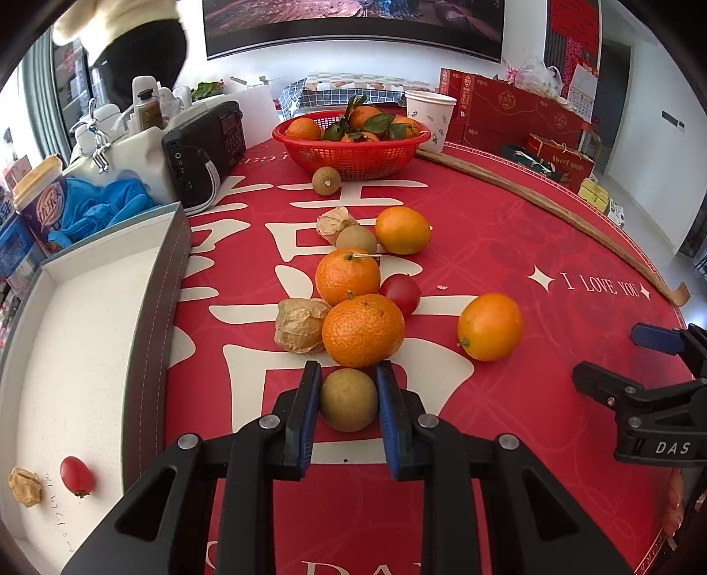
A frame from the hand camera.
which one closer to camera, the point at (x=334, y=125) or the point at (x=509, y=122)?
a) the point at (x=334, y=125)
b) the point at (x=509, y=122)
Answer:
a)
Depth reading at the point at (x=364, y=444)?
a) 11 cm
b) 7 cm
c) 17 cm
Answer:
a)
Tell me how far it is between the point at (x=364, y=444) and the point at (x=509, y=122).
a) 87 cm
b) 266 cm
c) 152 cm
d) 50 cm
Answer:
c)
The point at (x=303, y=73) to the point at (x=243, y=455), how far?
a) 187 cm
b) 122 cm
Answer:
a)
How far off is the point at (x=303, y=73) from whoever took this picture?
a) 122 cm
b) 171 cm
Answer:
a)
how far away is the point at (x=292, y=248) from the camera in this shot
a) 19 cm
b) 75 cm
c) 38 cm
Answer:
a)
